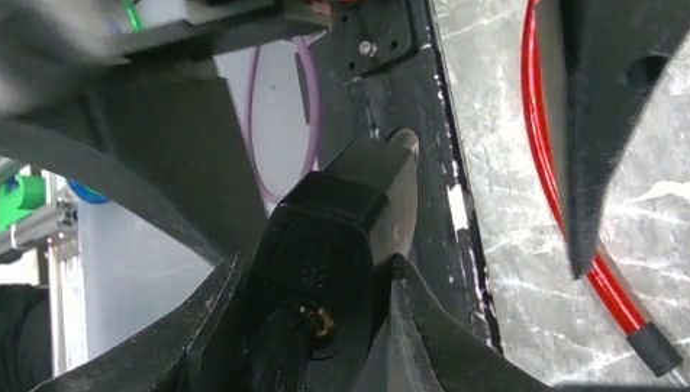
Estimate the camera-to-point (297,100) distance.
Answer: 52.8 centimetres
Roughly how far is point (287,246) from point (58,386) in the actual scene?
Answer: 6.0 centimetres
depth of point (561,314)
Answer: 37.6 centimetres
